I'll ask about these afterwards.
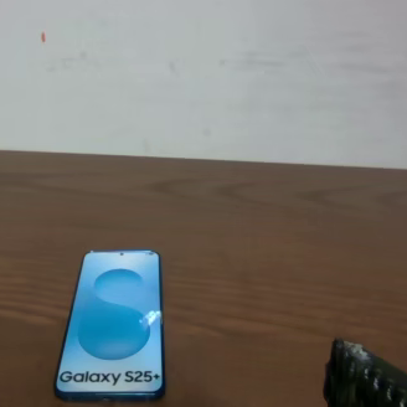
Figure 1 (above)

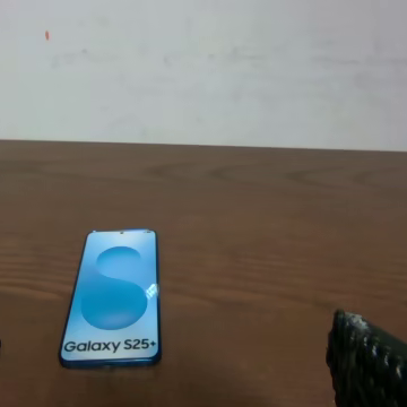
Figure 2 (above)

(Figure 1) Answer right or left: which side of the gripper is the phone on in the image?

left

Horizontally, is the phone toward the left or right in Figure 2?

left

